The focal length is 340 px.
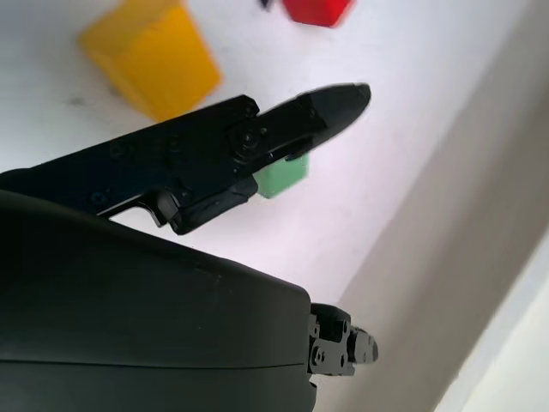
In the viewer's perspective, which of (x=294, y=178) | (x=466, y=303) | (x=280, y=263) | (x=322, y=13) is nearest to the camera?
(x=322, y=13)

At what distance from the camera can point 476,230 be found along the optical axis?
677 mm

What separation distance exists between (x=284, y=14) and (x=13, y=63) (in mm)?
192

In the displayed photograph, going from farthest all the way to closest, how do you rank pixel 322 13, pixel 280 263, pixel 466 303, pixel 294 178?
1. pixel 466 303
2. pixel 280 263
3. pixel 294 178
4. pixel 322 13

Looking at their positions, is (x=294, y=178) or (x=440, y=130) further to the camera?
(x=440, y=130)

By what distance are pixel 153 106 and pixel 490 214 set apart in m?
0.70

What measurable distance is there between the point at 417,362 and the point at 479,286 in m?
0.18

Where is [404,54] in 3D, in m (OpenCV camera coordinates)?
(0.163, -0.203, 0.446)

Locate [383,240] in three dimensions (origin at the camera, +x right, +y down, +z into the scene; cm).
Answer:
(21.2, 7.0, 70.0)

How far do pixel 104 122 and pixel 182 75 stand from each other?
6.7 cm

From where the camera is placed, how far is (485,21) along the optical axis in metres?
0.60

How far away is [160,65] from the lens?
0.17 meters

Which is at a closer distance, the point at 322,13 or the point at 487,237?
the point at 322,13

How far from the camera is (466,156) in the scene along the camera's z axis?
0.72m

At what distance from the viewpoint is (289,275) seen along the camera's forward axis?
505 millimetres

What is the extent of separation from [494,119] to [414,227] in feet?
0.97

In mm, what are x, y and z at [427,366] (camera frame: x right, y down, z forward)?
(262, 288, 601)

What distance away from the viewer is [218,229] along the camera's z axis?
13.38 inches

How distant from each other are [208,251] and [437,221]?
0.55 metres

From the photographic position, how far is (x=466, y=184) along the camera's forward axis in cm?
72.2

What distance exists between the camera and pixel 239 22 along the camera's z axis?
0.25 meters

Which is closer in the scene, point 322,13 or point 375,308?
point 322,13

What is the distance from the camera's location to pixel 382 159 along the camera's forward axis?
1.821 ft
